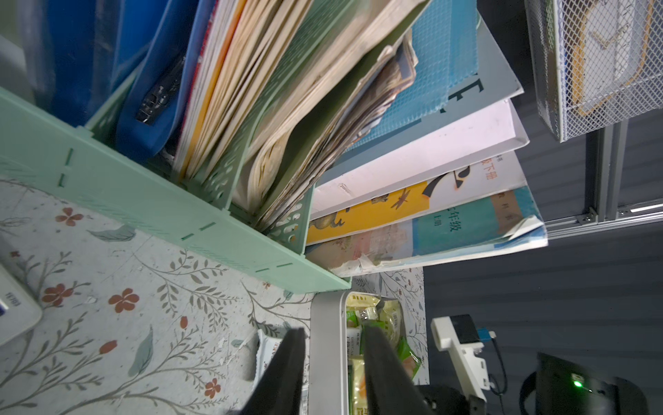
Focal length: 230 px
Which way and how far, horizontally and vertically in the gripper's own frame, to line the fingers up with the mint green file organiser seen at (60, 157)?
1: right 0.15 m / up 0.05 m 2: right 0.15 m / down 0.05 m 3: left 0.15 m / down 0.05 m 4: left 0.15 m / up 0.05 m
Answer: 4
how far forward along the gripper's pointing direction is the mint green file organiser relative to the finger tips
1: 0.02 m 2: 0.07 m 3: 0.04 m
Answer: 2
